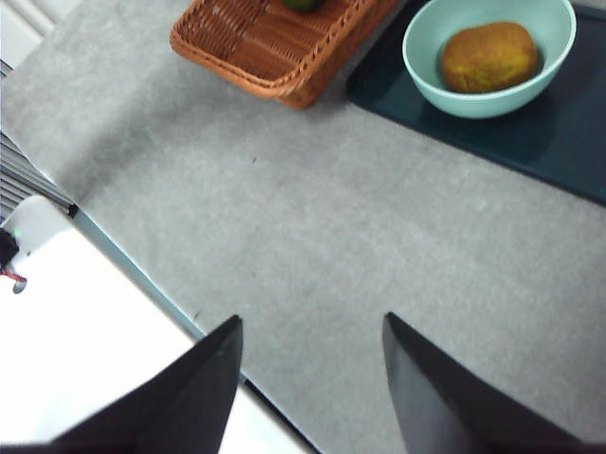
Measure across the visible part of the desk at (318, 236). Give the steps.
Actual size ≈ 24.9 cm
Endpoints: (250, 373), (378, 117)
Size in pixels = √((378 − 250)² + (373 − 117)²) = 286 px
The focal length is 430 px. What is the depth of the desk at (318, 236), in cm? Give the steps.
Distance from the camera = focal length × actual size / size in pixels = 430 × 24.9 / 286 = 37.4 cm
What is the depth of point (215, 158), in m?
0.441
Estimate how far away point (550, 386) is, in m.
0.267
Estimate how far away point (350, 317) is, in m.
0.326
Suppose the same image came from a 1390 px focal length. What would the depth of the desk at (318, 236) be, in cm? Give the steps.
Distance from the camera = focal length × actual size / size in pixels = 1390 × 24.9 / 286 = 121.0 cm
